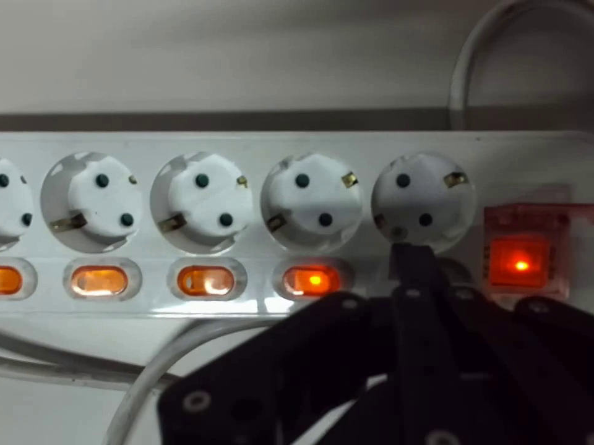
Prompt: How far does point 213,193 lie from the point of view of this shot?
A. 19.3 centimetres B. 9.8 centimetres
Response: A.

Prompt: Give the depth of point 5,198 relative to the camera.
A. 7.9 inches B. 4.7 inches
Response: A.

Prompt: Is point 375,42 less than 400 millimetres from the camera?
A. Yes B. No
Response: A.

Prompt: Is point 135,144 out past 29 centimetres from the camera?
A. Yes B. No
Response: B.

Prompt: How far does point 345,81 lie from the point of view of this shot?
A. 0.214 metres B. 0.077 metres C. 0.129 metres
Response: A.

